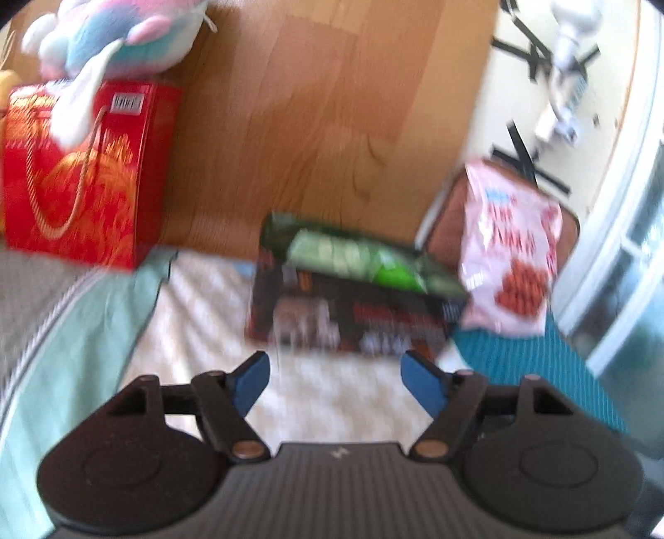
Input: Which is further off, the point at (229, 434) or the point at (283, 220)?
Output: point at (283, 220)
Input: nearer the camera? the point at (251, 249) or the point at (354, 134)
Output: point at (354, 134)
Input: Depth estimate for the point at (294, 141), please. In cm, please.
Output: 34.2
Input: Find the distance between the point at (281, 194) and the camera. In cm, please.
Output: 38.2
Input: Looking at this photo, what's the depth of the point at (270, 235), in cm?
Output: 26.1
Input: Roughly how far is the point at (283, 220) from the point at (270, 235) in the actual scene, in cm?
Output: 5.0
